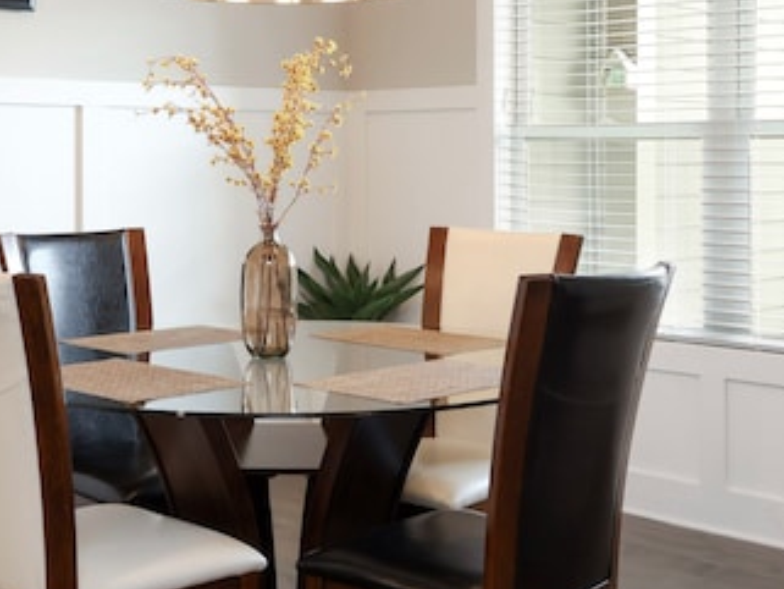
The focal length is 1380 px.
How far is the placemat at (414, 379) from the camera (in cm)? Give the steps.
Edge pixels: (301, 384), (502, 365)
True span ≈ 38.3 cm
Span in the image = √((502 - 301)² + (384 - 365)²) = 202 px
Distance = focal length × true span / span in the image = 1380 × 38.3 / 202 = 261.7 cm
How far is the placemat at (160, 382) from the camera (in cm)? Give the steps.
Edge pixels: (65, 365), (231, 388)
True span ≈ 32.0 cm
Span in the image = √((231 - 65)² + (388 - 365)²) = 168 px
Distance = focal length × true span / span in the image = 1380 × 32.0 / 168 = 262.9 cm
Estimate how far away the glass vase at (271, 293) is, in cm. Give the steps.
Edge pixels: (268, 228), (267, 359)
True span ≈ 27.6 cm
Span in the image = √((268 - 267)² + (359 - 228)²) = 131 px
Distance = focal length × true span / span in the image = 1380 × 27.6 / 131 = 290.7 cm
